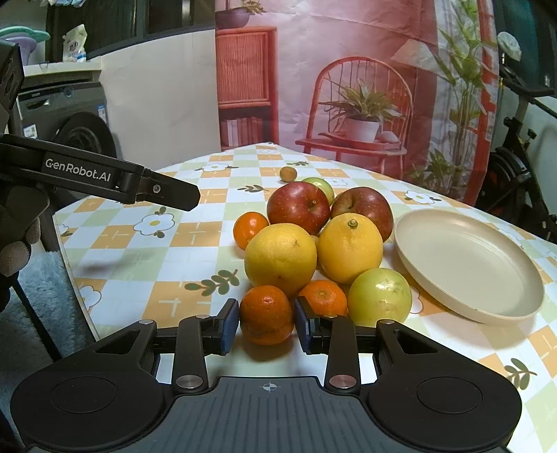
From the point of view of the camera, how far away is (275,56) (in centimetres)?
76.4

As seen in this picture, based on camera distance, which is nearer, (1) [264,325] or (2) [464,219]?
(1) [264,325]

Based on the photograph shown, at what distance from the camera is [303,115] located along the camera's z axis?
0.882 metres

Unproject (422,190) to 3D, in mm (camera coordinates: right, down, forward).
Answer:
(280, -73, 451)

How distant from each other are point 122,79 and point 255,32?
0.754 metres

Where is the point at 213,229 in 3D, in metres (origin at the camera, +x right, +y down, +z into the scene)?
(-0.075, 0.003, 0.298)

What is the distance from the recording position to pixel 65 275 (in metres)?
0.214

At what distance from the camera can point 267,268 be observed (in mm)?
171

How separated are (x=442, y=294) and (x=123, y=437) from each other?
213 mm

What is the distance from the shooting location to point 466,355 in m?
0.142

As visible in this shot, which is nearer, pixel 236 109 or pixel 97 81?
pixel 236 109

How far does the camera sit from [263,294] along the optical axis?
5.18 inches

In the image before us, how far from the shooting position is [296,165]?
523mm

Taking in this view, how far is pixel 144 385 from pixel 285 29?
0.982 meters

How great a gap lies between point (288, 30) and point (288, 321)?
3.065ft

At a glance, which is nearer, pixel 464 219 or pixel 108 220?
pixel 464 219

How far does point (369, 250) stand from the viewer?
187mm
